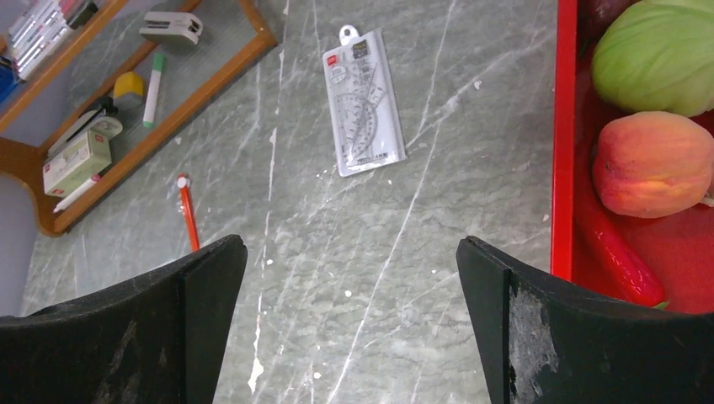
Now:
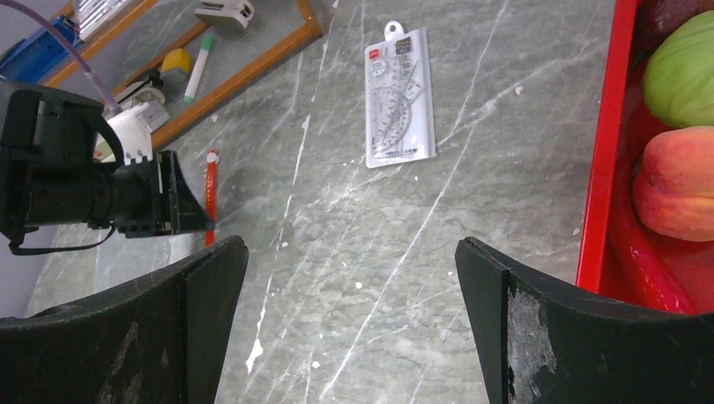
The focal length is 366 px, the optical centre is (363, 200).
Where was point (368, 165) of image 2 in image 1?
[341, 174]
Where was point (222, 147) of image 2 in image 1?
[191, 170]
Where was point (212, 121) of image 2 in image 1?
[176, 144]
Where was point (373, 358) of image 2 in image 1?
[371, 361]
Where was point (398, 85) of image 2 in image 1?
[360, 90]
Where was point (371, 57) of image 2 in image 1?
[330, 64]
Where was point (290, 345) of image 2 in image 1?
[290, 360]
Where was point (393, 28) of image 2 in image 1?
[348, 32]
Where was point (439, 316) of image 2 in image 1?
[428, 313]
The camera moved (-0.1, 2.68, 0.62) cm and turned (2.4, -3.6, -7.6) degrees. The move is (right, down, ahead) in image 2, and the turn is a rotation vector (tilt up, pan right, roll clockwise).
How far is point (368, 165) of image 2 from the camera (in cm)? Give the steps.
Same point in image 1: (341, 174)
Lens distortion: small
With the camera's turn undone = (341, 174) rotated by (-2.4, 3.6, 7.6) degrees = (367, 188)
Disparity in y = 188 - 165 = 23 px
Pixels from centre = 188 - 200 = -12 px
Depth = (focal length * move down - pixels from centre * move ahead) / disparity = (366 * 2.68 - (-12) * 0.62) / 23 = (980.88 - (-7.44)) / 23 = 988.32 / 23 = 43.0 cm
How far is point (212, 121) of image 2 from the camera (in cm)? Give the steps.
Same point in image 1: (176, 144)
Lens distortion: small
With the camera's turn undone = (176, 144) rotated by (-2.4, 3.6, 7.6) degrees = (213, 139)
Disparity in y = 139 - 121 = 18 px
Pixels from centre = 139 - 200 = -61 px
Depth = (focal length * move down - pixels from centre * move ahead) / disparity = (366 * 2.68 - (-61) * 0.62) / 18 = (980.88 - (-37.82)) / 18 = 1018.7 / 18 = 56.6 cm
